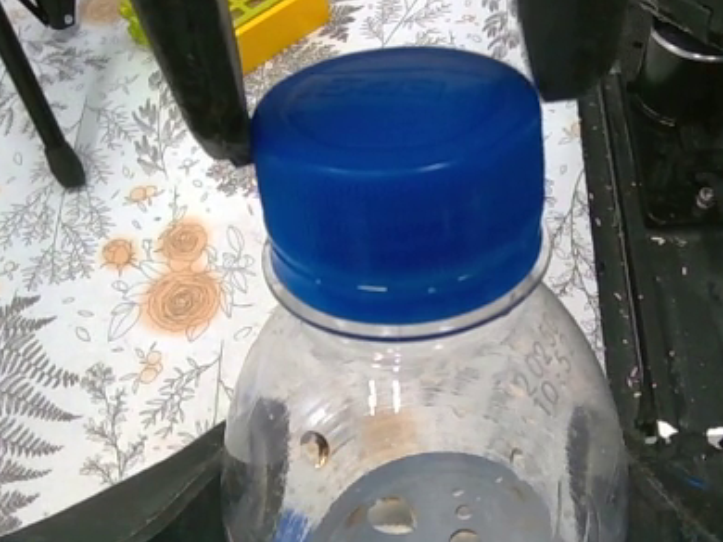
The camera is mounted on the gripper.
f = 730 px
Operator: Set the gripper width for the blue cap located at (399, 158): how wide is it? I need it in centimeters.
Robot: 2.8 cm
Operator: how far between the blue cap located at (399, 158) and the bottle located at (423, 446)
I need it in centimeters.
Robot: 3.3 cm
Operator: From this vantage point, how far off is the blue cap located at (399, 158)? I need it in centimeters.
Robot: 6.3 cm
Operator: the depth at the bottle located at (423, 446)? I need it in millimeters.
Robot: 81 mm
